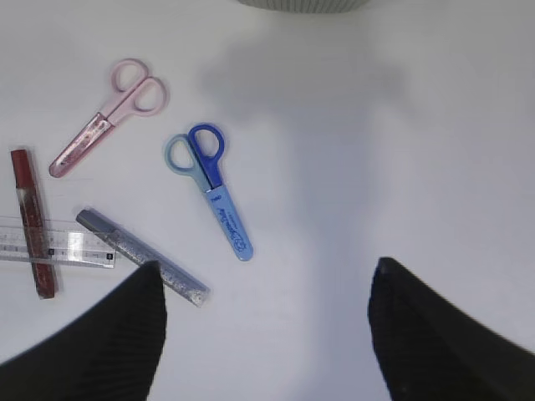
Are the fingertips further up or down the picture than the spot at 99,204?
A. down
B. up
A
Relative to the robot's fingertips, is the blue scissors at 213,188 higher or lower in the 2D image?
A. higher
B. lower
A
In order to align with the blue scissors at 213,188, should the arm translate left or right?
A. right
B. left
B
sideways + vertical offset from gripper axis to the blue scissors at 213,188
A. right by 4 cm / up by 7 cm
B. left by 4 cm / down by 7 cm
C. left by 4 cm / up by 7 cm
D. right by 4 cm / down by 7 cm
B
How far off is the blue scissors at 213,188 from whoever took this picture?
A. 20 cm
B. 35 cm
B
